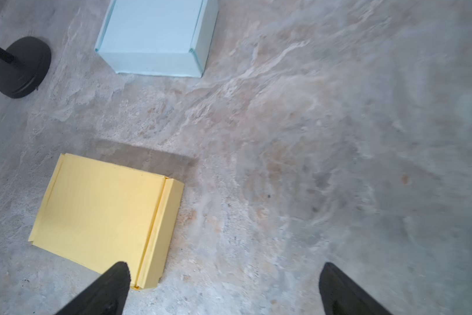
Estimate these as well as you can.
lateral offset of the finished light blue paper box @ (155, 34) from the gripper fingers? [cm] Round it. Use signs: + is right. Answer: -8
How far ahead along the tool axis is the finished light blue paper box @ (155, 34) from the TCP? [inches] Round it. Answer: 9
